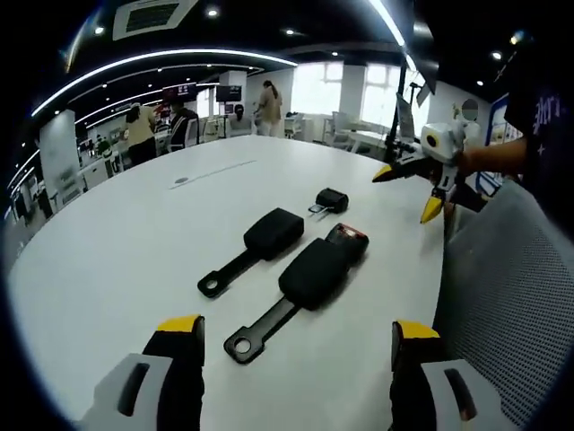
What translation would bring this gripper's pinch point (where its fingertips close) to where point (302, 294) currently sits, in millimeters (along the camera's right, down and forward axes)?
(3, 3, 58)

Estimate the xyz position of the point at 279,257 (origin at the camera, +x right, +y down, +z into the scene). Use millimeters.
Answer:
(-21, 36, 241)

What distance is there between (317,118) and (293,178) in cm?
397.9

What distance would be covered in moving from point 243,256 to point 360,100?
4156 millimetres

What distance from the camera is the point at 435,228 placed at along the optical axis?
1.041ft

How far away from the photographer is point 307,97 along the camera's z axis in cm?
381.8

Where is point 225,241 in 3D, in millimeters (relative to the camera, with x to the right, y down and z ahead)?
(-101, 19, 259)

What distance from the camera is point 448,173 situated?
0.776 feet

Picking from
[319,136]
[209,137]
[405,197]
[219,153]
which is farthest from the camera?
[319,136]

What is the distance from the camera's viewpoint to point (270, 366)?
0.432 ft

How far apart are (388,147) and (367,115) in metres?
3.105

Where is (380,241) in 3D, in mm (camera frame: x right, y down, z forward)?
(133, 19, 277)

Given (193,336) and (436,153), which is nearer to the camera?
(193,336)

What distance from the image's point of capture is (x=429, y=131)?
22.7 cm

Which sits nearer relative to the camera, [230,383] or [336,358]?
[230,383]

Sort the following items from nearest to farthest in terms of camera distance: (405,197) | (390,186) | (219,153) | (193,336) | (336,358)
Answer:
1. (193,336)
2. (336,358)
3. (405,197)
4. (390,186)
5. (219,153)

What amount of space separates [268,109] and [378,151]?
6.530ft

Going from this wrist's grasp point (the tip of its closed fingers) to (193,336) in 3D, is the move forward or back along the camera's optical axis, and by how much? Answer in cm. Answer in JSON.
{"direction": "back", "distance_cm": 4.3}

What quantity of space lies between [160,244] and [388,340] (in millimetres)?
332

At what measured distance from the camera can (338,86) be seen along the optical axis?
323.6cm

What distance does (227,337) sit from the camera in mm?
150

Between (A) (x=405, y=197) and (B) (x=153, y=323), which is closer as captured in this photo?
(B) (x=153, y=323)

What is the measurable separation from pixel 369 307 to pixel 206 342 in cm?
17.1

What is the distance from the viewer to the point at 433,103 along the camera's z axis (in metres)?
2.103

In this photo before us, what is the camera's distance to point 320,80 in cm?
340.3

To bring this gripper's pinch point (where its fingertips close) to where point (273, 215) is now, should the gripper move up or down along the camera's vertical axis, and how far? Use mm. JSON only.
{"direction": "up", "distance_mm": 78}

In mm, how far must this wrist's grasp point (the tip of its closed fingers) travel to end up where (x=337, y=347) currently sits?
70
